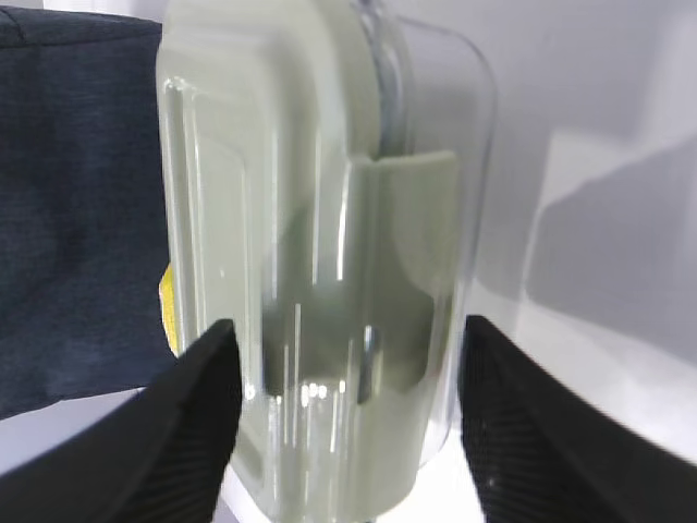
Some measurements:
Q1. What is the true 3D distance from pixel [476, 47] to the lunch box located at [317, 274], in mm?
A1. 74 mm

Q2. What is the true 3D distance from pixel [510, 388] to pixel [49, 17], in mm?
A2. 317 mm

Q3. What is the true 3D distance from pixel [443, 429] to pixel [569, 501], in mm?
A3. 112 mm

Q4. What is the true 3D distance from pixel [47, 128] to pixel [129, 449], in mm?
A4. 268 mm

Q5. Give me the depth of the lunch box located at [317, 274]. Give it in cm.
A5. 10.2 cm

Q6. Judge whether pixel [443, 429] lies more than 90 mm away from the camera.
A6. yes

